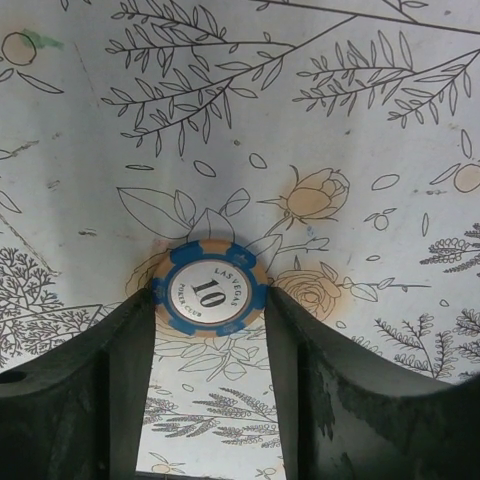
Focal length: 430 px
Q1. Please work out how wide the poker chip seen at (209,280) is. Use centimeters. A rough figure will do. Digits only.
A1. 4

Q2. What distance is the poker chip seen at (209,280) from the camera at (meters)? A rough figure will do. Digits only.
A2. 0.14

